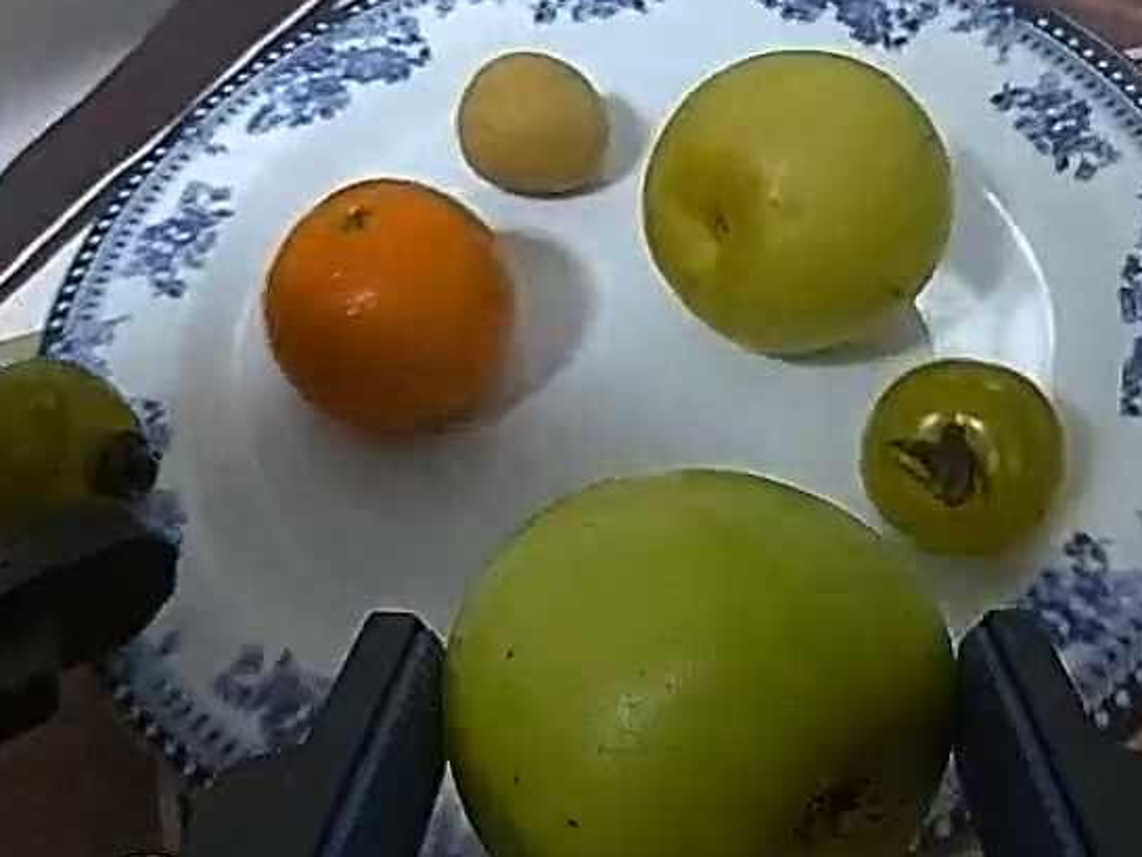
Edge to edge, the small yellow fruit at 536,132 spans 1 inch.
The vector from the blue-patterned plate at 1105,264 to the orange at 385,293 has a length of 5 inches.
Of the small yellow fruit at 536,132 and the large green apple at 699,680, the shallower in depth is the large green apple.
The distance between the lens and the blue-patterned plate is 9 inches.
